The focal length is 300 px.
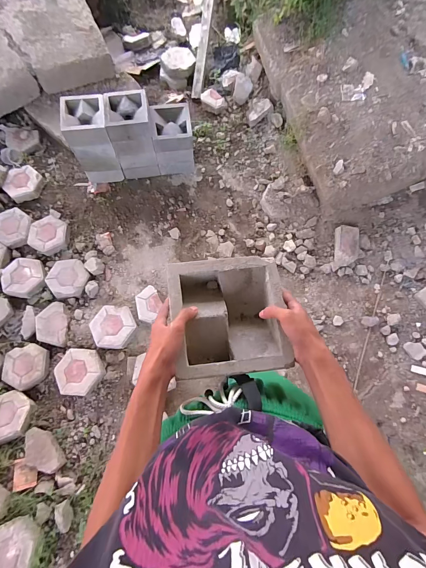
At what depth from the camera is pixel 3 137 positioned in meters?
1.750

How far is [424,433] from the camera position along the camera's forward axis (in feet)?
4.282

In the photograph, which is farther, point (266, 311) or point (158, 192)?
point (158, 192)

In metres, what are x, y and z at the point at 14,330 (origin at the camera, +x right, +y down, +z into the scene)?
(-0.960, 0.223, 1.448)

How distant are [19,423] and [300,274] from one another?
4.733ft

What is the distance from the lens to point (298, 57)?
1487 mm

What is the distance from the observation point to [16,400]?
1.295m

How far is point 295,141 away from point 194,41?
1.046 m

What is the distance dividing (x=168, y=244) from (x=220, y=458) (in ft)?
4.501

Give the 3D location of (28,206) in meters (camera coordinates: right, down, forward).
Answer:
(-1.012, -0.426, 1.641)

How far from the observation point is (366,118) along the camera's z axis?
1.409 meters

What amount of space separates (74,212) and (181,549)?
170.2 cm

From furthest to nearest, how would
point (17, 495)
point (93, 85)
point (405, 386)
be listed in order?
point (93, 85) → point (405, 386) → point (17, 495)

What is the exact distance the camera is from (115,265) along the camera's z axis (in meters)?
1.567

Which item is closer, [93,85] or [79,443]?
[79,443]

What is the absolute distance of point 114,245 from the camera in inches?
63.03

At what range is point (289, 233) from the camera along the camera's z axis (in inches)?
63.71

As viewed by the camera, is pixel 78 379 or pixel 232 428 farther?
pixel 78 379

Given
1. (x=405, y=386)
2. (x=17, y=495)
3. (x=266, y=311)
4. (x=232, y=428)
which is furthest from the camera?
(x=405, y=386)

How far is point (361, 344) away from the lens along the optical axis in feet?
4.783

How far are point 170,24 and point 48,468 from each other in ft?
8.342

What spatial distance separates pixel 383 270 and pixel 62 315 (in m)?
1.614

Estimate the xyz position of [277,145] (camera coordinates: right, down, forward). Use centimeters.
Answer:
(36.4, -78.2, 168.7)
